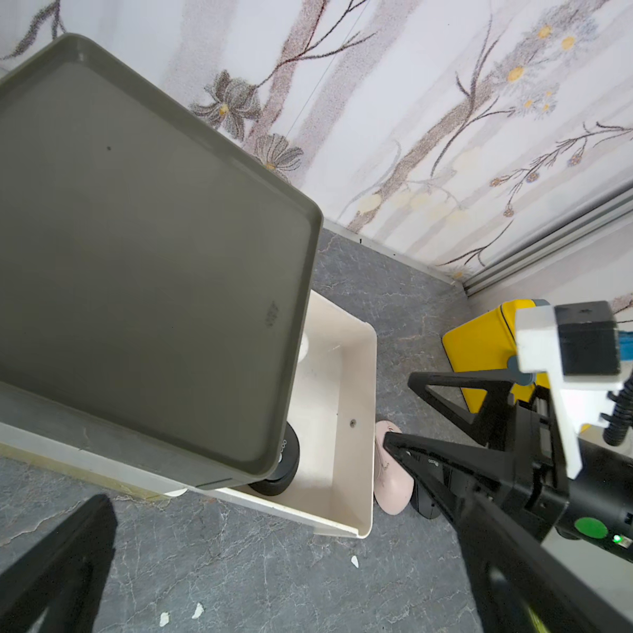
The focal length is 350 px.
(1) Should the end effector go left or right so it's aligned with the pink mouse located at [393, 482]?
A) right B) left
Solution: A) right
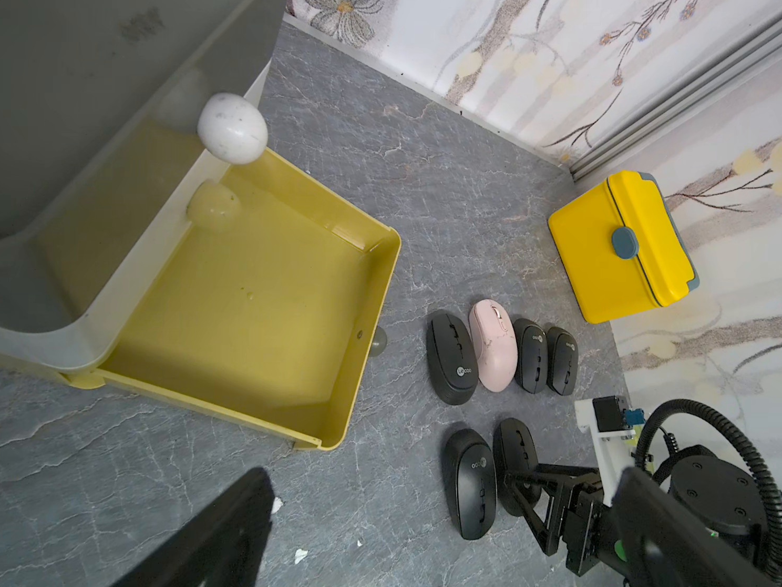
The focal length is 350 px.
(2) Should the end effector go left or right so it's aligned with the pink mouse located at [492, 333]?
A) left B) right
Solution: B) right
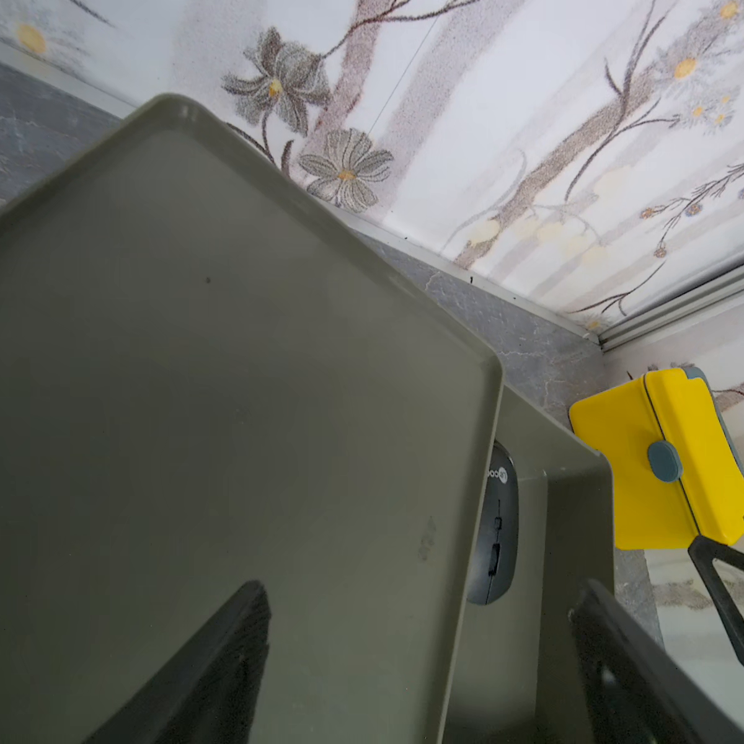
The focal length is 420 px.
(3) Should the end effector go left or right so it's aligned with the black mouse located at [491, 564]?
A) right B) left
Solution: A) right
